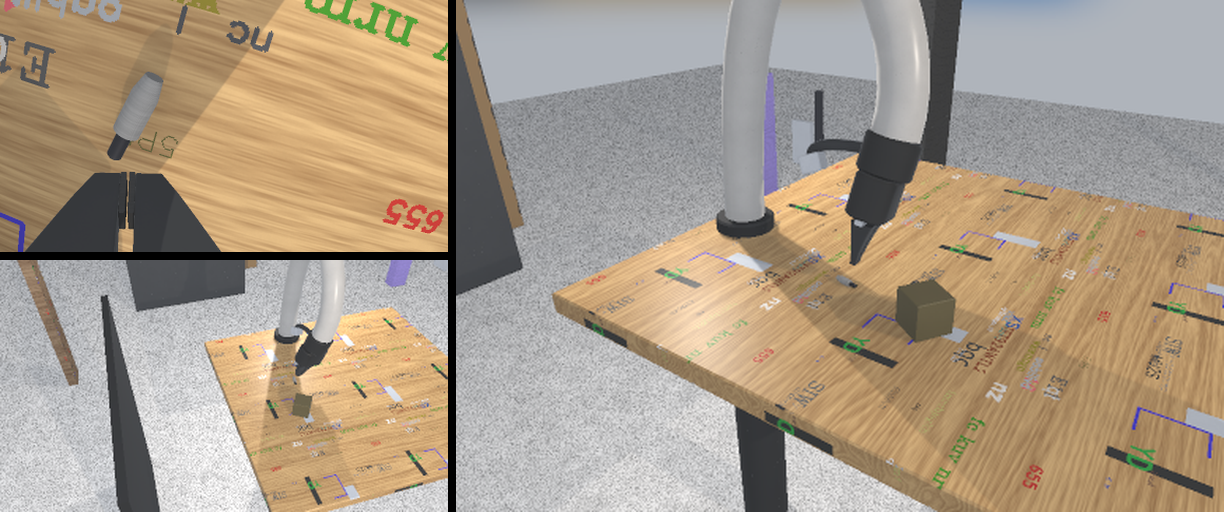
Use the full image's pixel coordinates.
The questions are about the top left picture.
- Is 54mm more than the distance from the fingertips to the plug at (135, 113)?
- yes
